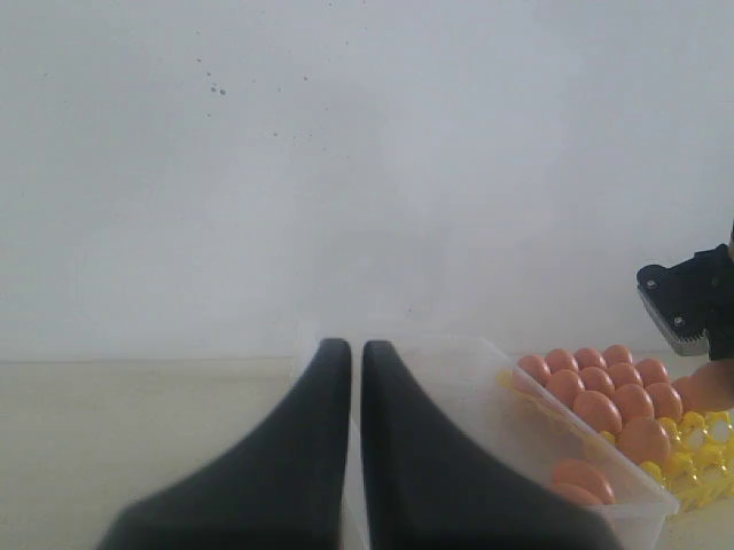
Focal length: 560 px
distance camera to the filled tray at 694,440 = 0.517 metres.
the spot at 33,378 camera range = 0.588 metres.
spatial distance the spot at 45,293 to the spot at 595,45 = 0.664 metres.
